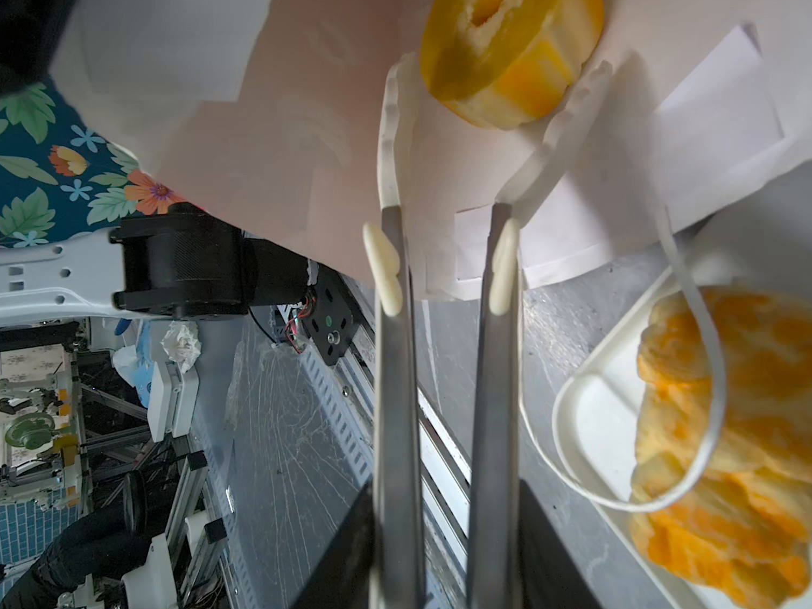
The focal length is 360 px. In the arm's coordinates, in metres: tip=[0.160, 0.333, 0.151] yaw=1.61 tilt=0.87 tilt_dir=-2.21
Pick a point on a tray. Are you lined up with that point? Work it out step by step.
Tray: at (601, 426)
Going straight down, the gripper lands at: (610, 397)
Offset right in the image ≈ -0.006 m
Offset up in the image ≈ -0.016 m
Image right, in the arm's axes = (cos(yaw), sin(yaw)) = (cos(1.61), sin(1.61)) = (-0.039, 0.999)
Image up, in the arm's axes = (-sin(yaw), cos(yaw)) = (-0.999, -0.039)
Move = offset right · image right + offset up · image up = -0.006 · (-0.039, 0.999) + (-0.016) · (-0.999, -0.039) = (0.016, -0.005) m
Goal = tip + move = (0.160, 0.333) + (0.016, -0.005) = (0.176, 0.328) m
Distance to move = √(0.016² + (-0.005)²) = 0.017 m
Lined up (within 0.02 m)? 0.017 < 0.02, so yes
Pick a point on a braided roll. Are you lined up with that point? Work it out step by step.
Braided roll: at (730, 443)
Going straight down, the gripper lands at: (610, 397)
Offset right in the image ≈ 0.053 m
Offset up in the image ≈ 0.002 m
Image right, in the arm's axes = (cos(yaw), sin(yaw)) = (cos(1.61), sin(1.61)) = (-0.039, 0.999)
Image up, in the arm's axes = (-sin(yaw), cos(yaw)) = (-0.999, -0.039)
Move = offset right · image right + offset up · image up = 0.053 · (-0.039, 0.999) + 0.002 · (-0.999, -0.039) = (-0.004, 0.053) m
Goal = tip + move = (0.160, 0.333) + (-0.004, 0.053) = (0.156, 0.386) m
Distance to move = √((-0.004)² + 0.053²) = 0.053 m
Lined up (within 0.02 m)? 0.053 ≥ 0.02, so no
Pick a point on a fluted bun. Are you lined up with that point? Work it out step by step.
Fluted bun: at (512, 52)
Going straight down, the gripper lands at: (610, 397)
Offset right in the image ≈ -0.008 m
Offset up in the image ≈ 0.139 m
Image right, in the arm's axes = (cos(yaw), sin(yaw)) = (cos(1.61), sin(1.61)) = (-0.039, 0.999)
Image up, in the arm's axes = (-sin(yaw), cos(yaw)) = (-0.999, -0.039)
Move = offset right · image right + offset up · image up = -0.008 · (-0.039, 0.999) + 0.139 · (-0.999, -0.039) = (-0.139, -0.013) m
Goal = tip + move = (0.160, 0.333) + (-0.139, -0.013) = (0.021, 0.320) m
Distance to move = √((-0.139)² + (-0.013)²) = 0.140 m
Lined up (within 0.02 m)? 0.140 ≥ 0.02, so no
